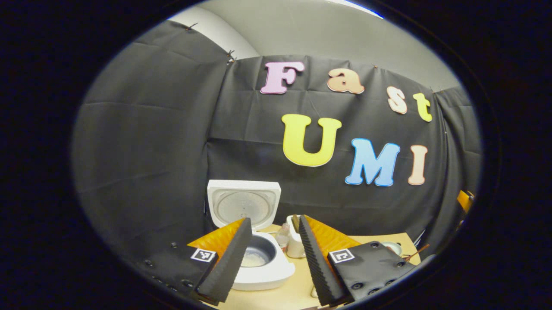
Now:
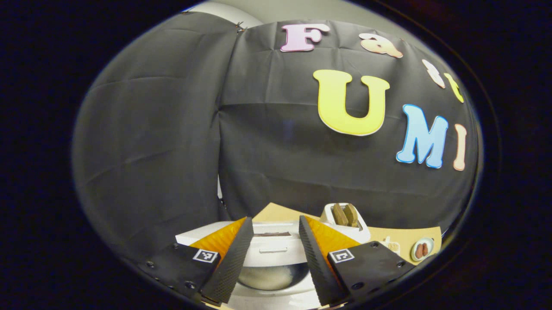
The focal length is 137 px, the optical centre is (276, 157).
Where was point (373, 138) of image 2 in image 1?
[327, 166]
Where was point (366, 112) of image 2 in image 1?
[319, 148]
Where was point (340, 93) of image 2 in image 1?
[300, 135]
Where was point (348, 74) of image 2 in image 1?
[308, 117]
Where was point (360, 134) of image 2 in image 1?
[314, 165]
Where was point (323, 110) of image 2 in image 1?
[286, 148]
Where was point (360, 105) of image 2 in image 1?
[315, 143]
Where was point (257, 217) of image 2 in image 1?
hidden
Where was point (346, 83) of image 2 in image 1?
[306, 126]
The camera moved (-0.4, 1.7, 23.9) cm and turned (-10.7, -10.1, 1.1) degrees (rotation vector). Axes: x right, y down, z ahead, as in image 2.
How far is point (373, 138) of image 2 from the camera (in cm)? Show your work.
Same point in image 1: (327, 166)
Lens distortion: too large to triangulate
Estimated depth ≈ 51.2 cm
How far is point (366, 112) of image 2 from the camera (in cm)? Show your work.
Same point in image 1: (319, 148)
Lens distortion: too large to triangulate
Estimated depth ≈ 50.0 cm
